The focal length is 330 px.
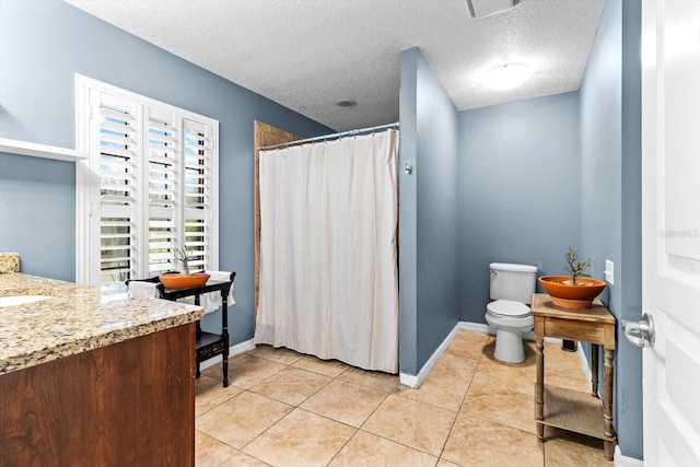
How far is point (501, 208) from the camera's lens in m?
3.56

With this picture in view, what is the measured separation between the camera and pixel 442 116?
3.08m

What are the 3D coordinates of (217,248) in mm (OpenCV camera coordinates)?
(-1138, 131, 2863)

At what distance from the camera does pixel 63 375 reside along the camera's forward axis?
0.75m

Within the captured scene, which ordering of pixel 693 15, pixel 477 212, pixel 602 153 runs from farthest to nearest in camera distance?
pixel 477 212 → pixel 602 153 → pixel 693 15

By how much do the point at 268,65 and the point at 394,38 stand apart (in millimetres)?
1031

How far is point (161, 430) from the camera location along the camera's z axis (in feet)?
3.10

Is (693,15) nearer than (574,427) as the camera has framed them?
Yes

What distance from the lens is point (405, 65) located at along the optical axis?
2.49m

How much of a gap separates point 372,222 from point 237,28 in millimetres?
1633

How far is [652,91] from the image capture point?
0.79m

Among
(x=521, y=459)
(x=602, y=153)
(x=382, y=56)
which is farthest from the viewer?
(x=382, y=56)

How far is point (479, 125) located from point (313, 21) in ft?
7.31

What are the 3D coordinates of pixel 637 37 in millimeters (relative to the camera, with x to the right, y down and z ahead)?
(1331, -908, 1550)

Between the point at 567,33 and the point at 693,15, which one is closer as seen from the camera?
the point at 693,15

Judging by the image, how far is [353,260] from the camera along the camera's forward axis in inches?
109

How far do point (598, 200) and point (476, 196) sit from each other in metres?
1.52

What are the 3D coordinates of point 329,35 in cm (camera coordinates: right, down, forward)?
(-14, -135, 229)

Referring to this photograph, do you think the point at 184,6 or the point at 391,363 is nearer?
the point at 184,6

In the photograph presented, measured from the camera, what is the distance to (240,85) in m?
3.05

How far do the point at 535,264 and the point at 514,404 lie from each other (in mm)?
1645

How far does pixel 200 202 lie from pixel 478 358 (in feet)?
9.03

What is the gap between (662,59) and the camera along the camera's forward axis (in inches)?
29.1
